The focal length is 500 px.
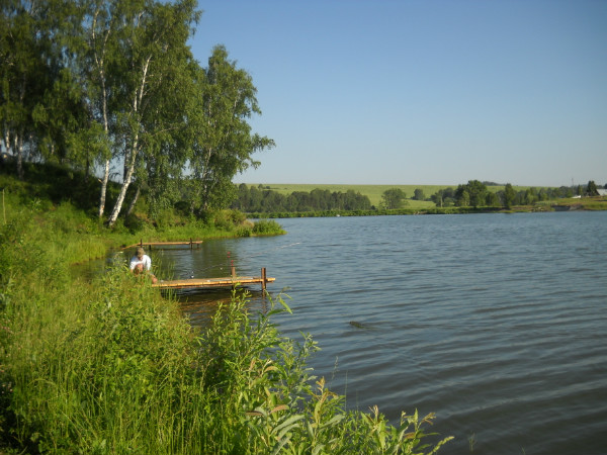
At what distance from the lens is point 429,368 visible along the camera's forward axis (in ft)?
28.2

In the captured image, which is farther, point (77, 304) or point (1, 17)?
point (1, 17)

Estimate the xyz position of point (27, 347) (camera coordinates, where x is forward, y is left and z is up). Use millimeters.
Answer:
(5152, 2839, -1235)

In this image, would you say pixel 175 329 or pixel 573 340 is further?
pixel 573 340

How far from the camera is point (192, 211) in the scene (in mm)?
43156

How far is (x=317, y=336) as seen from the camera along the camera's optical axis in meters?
10.7

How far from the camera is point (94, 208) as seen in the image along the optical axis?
33.7 m

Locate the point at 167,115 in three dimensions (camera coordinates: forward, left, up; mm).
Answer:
(32188, 8755, 7192)

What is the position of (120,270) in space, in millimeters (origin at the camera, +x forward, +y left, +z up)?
(7184, 2622, -617)

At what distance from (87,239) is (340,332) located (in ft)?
64.7

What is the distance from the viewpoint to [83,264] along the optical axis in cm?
2214

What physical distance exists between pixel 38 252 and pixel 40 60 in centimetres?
2576

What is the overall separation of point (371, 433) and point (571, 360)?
6.99 meters

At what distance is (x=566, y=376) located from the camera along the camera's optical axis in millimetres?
8117

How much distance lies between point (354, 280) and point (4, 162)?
27341 millimetres

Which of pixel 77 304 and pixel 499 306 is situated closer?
pixel 77 304

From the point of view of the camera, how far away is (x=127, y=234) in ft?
107

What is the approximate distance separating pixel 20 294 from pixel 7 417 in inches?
119

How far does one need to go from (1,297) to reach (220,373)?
13.0ft

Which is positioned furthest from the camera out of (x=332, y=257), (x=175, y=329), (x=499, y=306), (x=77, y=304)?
(x=332, y=257)

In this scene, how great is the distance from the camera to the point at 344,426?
3928mm

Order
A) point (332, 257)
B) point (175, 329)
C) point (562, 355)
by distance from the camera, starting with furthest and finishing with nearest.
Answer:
point (332, 257) > point (562, 355) > point (175, 329)

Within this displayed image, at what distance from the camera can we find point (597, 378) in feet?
26.2
